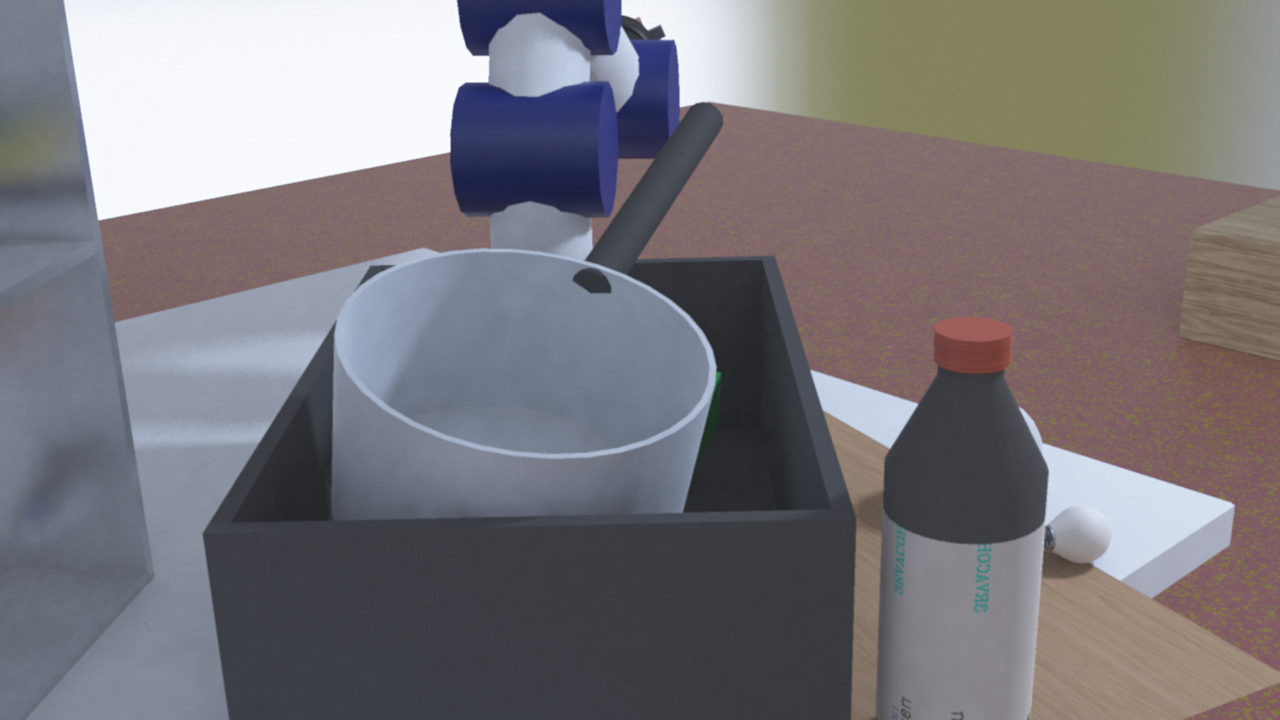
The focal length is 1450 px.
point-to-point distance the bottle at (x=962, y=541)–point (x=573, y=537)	152 mm
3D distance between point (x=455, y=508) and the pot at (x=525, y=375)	167 mm
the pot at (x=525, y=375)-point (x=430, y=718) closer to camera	Point (x=430, y=718)
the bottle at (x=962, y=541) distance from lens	564 mm
